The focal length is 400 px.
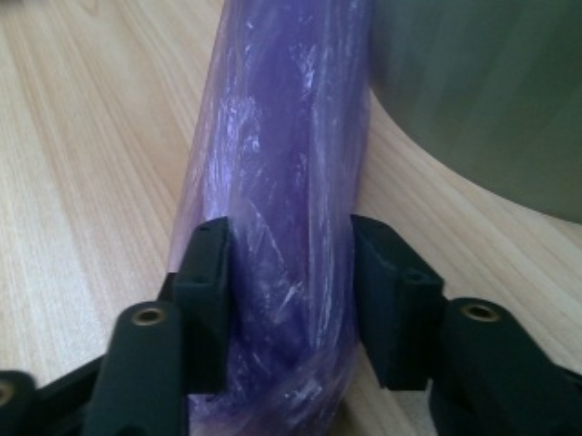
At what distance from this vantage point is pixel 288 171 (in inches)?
3.42

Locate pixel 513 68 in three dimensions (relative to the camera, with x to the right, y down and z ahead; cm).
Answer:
(5.3, -3.6, 10.0)

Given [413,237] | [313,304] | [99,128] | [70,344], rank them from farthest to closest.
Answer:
[99,128] → [413,237] → [70,344] → [313,304]

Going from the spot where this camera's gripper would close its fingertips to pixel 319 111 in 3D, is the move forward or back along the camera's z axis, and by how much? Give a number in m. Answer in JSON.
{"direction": "back", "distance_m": 0.022}

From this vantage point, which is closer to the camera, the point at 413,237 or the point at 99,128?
the point at 413,237

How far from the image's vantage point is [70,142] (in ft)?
0.46

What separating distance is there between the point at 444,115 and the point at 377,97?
1.36 inches

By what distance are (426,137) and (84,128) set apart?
12.4 centimetres

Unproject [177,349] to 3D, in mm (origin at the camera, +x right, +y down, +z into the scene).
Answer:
(-16, 19, 56)

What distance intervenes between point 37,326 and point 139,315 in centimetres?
6.3

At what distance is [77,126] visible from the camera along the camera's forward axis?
144 mm

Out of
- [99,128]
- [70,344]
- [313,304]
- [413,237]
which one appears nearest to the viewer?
[313,304]

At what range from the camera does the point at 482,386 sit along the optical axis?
53mm

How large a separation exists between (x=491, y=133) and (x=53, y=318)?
0.437 ft

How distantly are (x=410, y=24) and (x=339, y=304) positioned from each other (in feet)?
0.29

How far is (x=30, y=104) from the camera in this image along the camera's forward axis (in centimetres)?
15.0

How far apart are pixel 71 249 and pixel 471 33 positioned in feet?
0.42

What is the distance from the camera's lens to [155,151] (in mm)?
138

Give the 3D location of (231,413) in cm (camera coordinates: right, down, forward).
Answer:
(-1.2, 3.8, 7.6)

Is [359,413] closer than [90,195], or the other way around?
[359,413]

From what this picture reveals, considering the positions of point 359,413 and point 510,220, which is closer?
point 359,413

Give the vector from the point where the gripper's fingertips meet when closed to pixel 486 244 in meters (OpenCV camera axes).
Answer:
(0.059, 0.001, 0.008)

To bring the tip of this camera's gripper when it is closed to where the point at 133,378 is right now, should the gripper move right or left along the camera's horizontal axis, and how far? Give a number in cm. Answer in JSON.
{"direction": "left", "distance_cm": 1.9}

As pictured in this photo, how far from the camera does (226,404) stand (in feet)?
0.25

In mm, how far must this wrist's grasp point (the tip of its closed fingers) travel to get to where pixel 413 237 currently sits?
39

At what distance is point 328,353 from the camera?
0.08m

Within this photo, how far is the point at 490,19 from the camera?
9.7 centimetres
